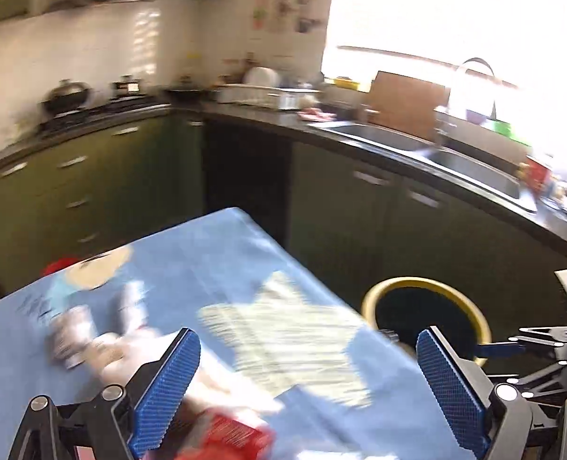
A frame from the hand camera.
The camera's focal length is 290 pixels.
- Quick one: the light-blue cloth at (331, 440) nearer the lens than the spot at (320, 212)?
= Yes
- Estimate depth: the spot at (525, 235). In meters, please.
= 0.55
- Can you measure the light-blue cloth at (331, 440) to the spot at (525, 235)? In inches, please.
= 27
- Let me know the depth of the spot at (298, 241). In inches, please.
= 46
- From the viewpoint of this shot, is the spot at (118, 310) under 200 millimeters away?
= No
